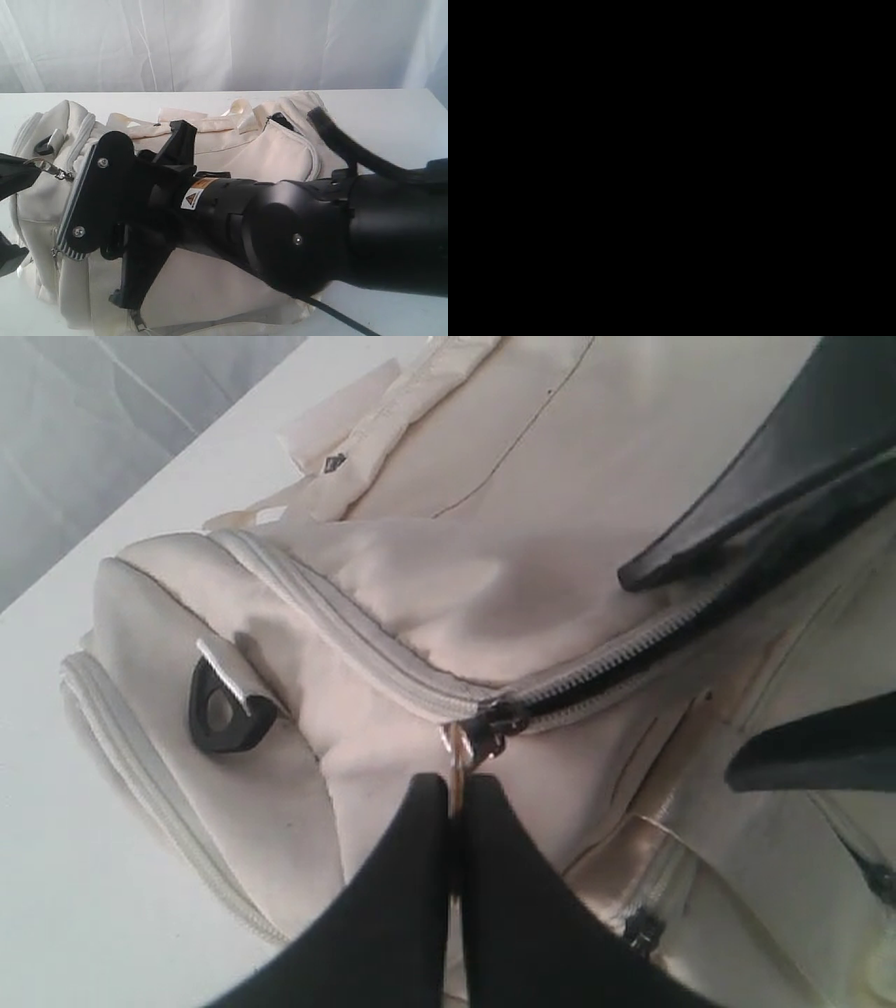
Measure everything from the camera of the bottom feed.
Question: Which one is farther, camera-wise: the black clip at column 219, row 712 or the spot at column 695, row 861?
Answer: the black clip at column 219, row 712

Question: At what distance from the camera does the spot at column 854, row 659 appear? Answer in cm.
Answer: around 20.6 cm

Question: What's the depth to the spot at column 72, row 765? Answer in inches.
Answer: around 19.9 in

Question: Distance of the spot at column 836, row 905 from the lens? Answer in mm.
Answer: around 196 mm

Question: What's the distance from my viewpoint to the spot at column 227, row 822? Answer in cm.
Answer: around 18.4 cm

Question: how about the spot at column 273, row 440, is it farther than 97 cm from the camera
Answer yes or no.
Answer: no

